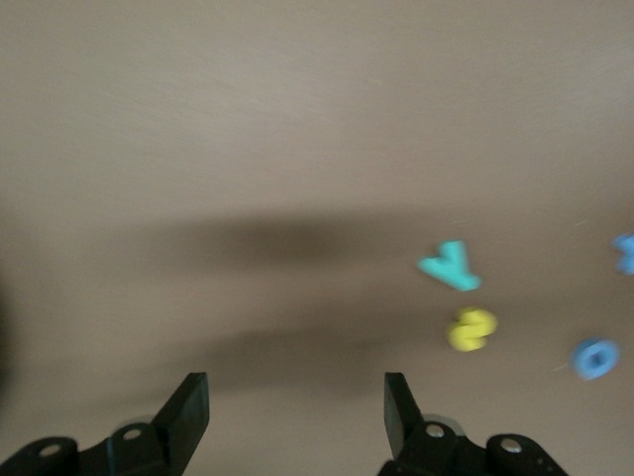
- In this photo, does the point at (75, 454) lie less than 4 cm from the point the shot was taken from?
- No
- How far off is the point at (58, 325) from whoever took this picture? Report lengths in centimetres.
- Approximately 20.6 cm
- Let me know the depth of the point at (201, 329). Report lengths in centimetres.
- Approximately 21.7 cm
